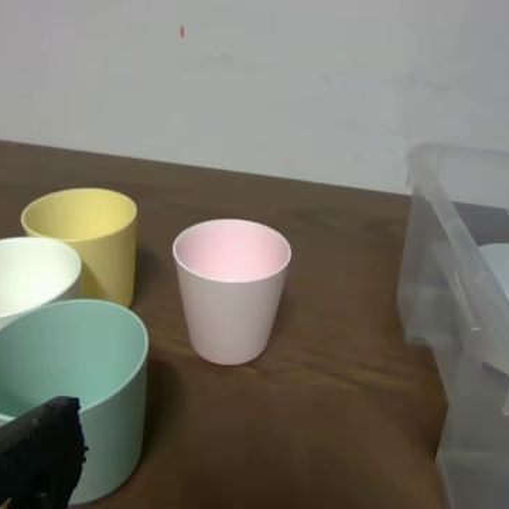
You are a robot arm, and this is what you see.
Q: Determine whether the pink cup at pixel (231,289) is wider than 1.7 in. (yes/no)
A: Yes.
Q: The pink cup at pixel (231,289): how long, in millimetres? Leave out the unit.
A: 104
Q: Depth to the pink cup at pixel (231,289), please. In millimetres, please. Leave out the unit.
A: 278
